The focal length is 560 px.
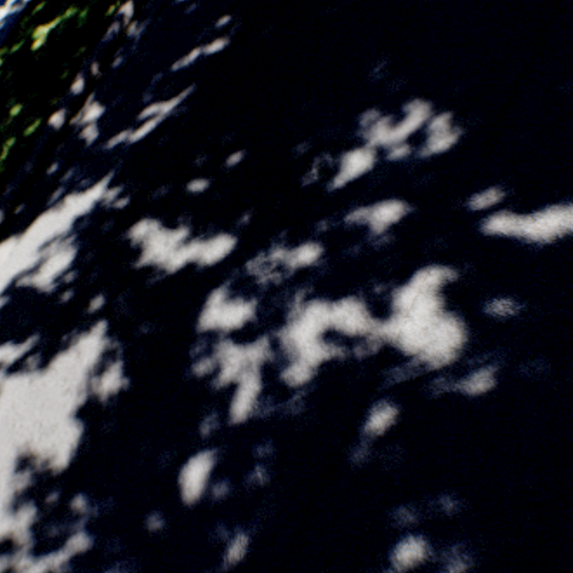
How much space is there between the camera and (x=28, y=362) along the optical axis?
4881 mm

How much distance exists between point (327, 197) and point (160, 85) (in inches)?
96.7

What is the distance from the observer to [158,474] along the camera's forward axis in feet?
12.7

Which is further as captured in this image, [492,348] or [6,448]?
[6,448]

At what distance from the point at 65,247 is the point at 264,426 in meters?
2.79

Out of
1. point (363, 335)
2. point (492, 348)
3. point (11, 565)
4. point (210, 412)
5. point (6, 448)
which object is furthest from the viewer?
point (6, 448)

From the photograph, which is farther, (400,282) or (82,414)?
(82,414)

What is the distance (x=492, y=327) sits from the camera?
3198 millimetres

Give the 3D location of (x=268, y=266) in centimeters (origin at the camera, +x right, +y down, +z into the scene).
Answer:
(-14, -16, 404)

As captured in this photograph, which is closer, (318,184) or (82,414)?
(318,184)

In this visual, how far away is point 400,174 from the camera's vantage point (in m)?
3.79

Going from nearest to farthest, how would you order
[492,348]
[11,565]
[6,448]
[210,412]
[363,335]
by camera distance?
[492,348]
[363,335]
[210,412]
[11,565]
[6,448]

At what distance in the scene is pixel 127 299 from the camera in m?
4.58

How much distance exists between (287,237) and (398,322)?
3.53 feet

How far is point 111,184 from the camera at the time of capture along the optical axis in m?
5.19

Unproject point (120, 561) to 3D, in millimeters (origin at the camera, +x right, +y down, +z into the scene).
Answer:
(-1105, 1815, 3796)

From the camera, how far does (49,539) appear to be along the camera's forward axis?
4125 mm

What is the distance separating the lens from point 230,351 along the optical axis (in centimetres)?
395

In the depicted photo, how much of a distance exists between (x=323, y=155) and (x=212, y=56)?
1849 mm

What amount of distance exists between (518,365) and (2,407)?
13.6ft

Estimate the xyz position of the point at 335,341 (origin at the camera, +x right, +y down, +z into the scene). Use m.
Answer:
(0.32, 0.34, 3.61)

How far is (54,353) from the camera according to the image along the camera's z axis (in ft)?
15.6

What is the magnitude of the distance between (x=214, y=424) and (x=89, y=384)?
4.16 ft
